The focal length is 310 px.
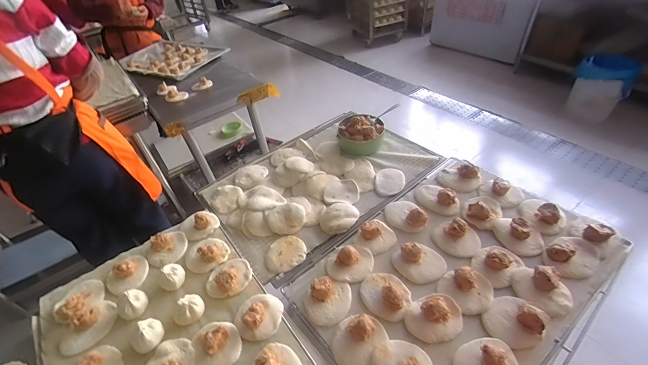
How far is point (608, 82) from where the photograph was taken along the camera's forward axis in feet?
6.46

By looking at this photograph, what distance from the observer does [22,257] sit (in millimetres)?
1597

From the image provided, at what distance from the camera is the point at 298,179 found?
2.865 feet

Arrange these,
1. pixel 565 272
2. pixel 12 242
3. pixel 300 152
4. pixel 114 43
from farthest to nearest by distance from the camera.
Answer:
pixel 114 43 > pixel 12 242 > pixel 300 152 > pixel 565 272

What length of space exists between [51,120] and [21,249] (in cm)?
118.3

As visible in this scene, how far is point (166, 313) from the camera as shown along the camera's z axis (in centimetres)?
62.2

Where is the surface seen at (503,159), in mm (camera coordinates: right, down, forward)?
(1306, -170, 2261)

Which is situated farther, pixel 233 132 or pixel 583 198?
pixel 233 132

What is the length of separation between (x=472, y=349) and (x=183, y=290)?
0.56 metres

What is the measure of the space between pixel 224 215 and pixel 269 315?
1.086 feet

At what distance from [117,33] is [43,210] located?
56.47 inches

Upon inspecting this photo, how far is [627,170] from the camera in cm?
152.4

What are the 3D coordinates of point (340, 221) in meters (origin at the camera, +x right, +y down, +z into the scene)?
(0.040, 0.093, 0.742)

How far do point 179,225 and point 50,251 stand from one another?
1416mm

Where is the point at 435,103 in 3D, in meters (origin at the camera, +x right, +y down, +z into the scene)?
(0.955, -0.672, 2.659)

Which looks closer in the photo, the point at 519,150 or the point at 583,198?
the point at 583,198

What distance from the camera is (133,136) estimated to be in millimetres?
1423

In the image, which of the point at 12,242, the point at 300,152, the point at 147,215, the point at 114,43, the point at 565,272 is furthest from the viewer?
the point at 114,43

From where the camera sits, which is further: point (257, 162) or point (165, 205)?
point (165, 205)

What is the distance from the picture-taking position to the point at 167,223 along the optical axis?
1.41 m

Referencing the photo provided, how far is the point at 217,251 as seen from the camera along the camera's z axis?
27.74 inches

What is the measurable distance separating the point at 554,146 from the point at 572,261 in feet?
5.63

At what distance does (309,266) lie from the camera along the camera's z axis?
2.268 ft
